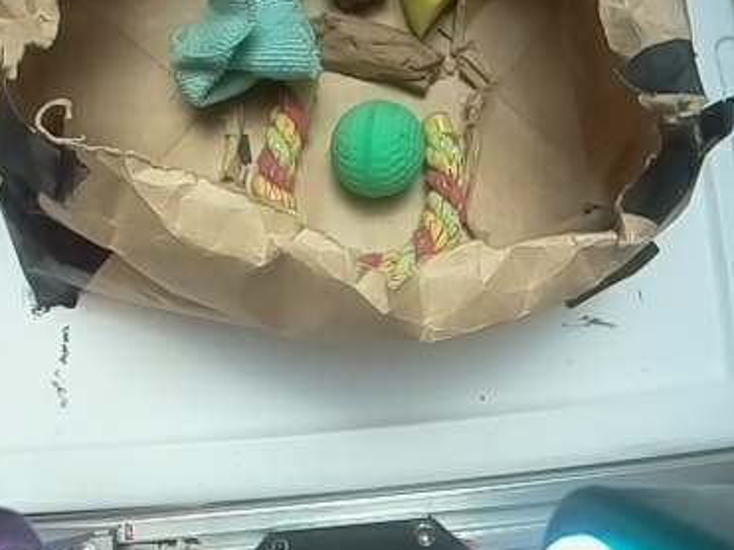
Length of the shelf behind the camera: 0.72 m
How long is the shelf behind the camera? The shelf behind the camera is 0.72 m long.
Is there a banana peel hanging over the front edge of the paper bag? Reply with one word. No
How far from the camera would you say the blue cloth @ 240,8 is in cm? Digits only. 26.1
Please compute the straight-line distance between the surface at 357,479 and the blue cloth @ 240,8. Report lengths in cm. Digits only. 20.0
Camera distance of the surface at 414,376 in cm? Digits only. 28.5
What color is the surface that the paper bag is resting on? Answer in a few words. A white surface
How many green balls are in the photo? There is one green ball.
